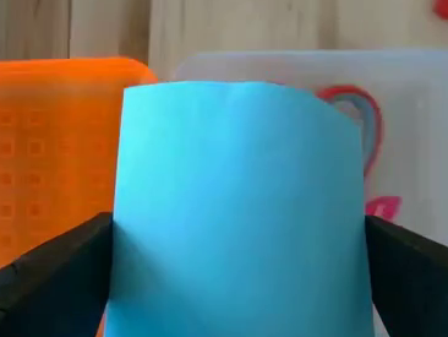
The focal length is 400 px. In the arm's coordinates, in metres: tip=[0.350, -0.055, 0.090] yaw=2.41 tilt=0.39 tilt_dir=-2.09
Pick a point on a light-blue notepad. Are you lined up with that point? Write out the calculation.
Light-blue notepad: pixel (236, 229)
Going straight down, the gripper lands at: (246, 234)
Gap right in the image ≈ -0.002 m
Gap up in the image ≈ 0.005 m
Image right, in the arm's axes = (cos(yaw), sin(yaw)) = (cos(2.41), sin(2.41)) = (-0.744, 0.668)
Image up, in the arm's axes = (-sin(yaw), cos(yaw)) = (-0.668, -0.744)
Move = gap right · image right + gap up · image up = -0.002 · (-0.744, 0.668) + 0.005 · (-0.668, -0.744) = (-0.002, -0.005) m
New position = tip + move = (0.350, -0.055) + (-0.002, -0.005) = (0.348, -0.060) m
Distance to move = √((-0.002)² + (-0.005)²) = 0.005 m
Lined up (within 0.02 m)? 0.005 < 0.02, so yes
